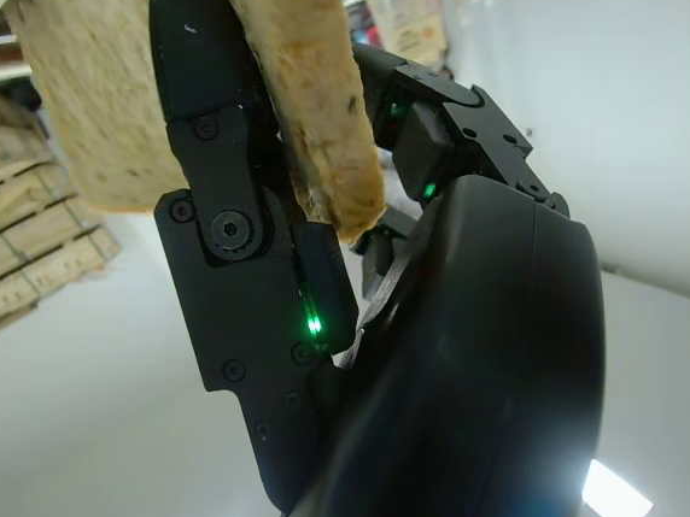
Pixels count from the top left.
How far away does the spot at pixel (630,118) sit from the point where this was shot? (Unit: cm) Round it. 187cm.
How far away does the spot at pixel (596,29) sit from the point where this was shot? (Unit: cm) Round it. 178cm.
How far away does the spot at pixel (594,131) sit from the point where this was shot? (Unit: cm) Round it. 208cm.
